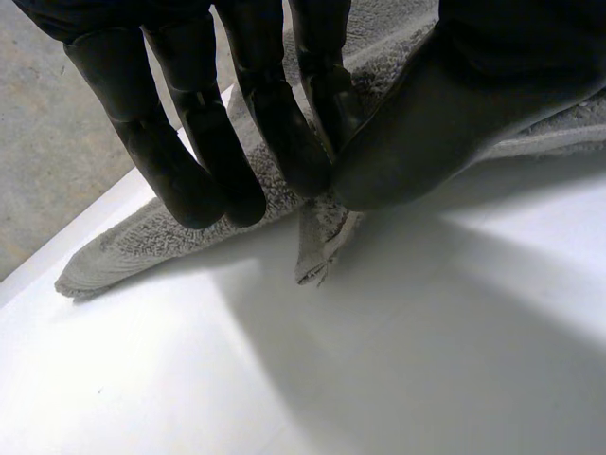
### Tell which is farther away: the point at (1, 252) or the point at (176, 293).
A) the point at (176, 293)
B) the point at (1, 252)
B

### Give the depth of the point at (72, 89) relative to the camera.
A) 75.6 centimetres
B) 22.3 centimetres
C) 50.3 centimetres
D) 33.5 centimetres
C

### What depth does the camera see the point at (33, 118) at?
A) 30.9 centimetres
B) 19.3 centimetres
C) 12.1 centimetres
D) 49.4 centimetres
D

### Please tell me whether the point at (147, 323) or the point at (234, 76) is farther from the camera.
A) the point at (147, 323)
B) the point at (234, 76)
B

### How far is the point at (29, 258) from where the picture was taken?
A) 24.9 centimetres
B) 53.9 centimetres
B

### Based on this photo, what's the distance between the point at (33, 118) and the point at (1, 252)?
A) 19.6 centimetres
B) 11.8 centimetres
A

